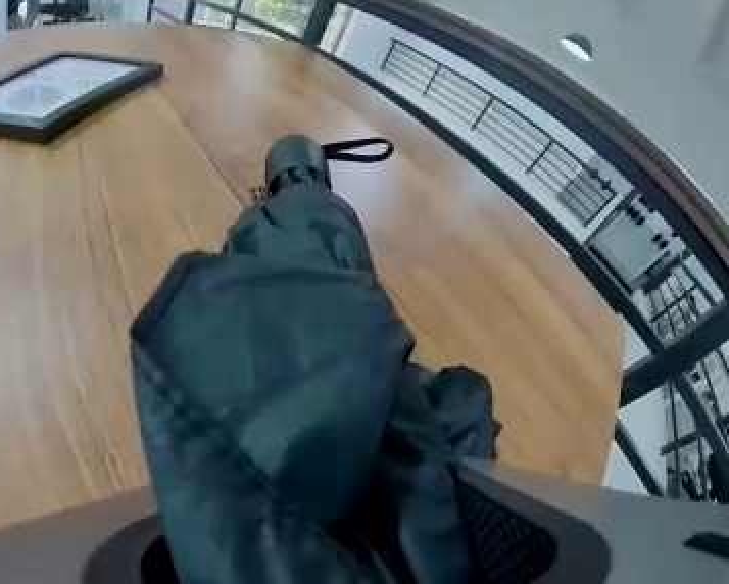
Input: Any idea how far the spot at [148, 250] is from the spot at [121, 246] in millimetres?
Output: About 15 millimetres
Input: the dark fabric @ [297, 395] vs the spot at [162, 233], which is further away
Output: The spot at [162, 233]
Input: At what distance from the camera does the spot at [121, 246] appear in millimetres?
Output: About 137 millimetres
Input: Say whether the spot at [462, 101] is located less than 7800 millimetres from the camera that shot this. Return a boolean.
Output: True
